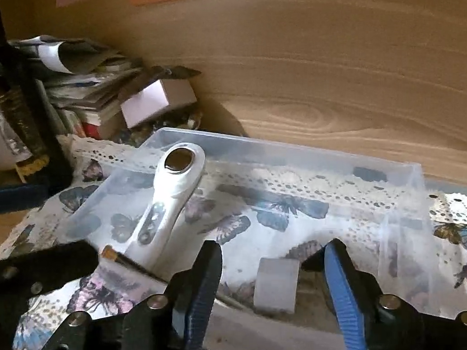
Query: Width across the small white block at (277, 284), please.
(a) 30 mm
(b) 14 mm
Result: a
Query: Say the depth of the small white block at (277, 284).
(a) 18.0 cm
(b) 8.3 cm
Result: a
